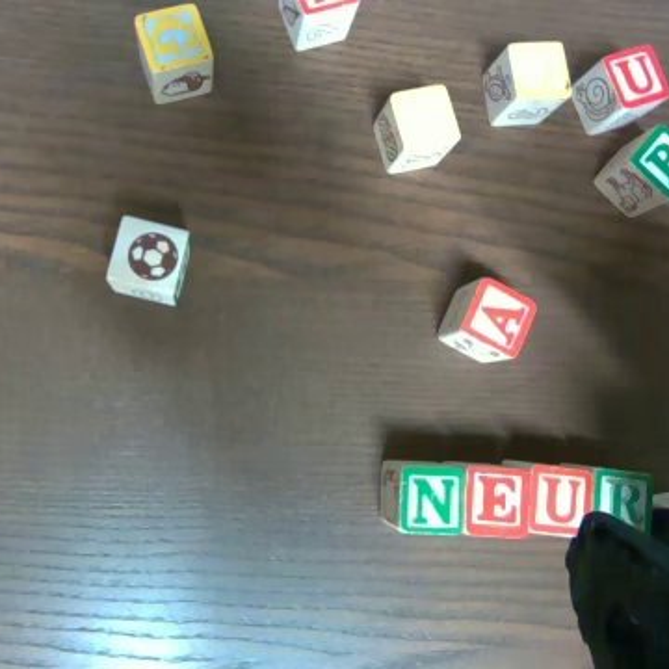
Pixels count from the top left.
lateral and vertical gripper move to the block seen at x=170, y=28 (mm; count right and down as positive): -47, -77
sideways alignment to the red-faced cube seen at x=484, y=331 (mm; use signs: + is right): +98
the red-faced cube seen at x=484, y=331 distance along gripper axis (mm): 180
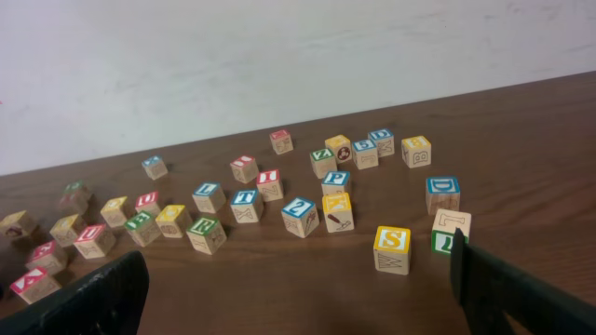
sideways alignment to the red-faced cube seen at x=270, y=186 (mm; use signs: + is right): -35
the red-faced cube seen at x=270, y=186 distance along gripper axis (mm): 284
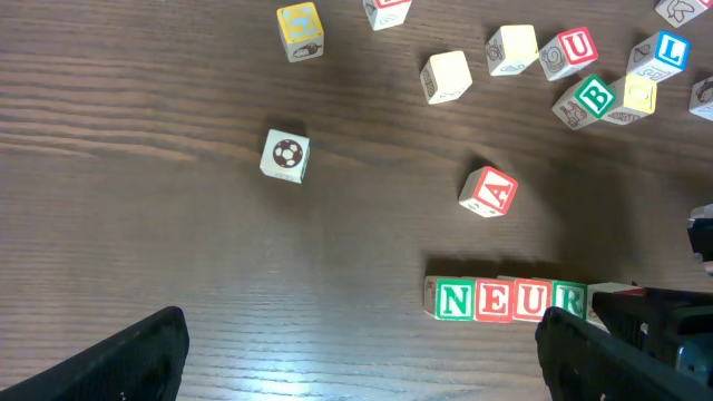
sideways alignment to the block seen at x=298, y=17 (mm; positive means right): -47
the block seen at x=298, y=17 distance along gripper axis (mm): 240
